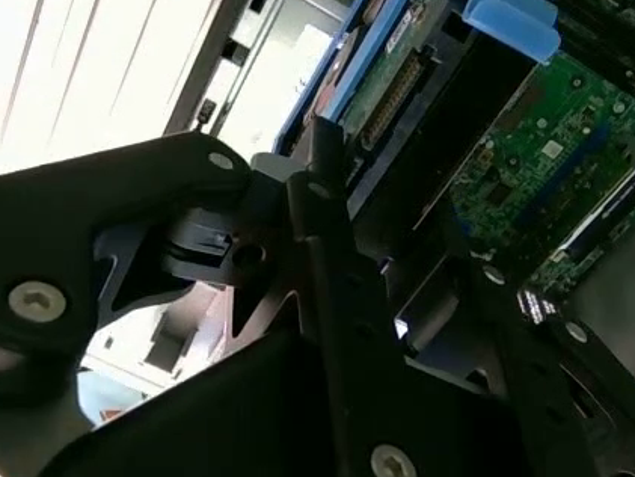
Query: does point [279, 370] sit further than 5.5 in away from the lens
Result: no
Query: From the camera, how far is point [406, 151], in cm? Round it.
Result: 13 cm
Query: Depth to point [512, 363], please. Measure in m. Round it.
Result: 0.09 m
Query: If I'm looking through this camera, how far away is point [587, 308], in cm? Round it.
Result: 50 cm
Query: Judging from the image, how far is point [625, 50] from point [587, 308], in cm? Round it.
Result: 21 cm
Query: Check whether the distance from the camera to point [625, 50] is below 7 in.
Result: no
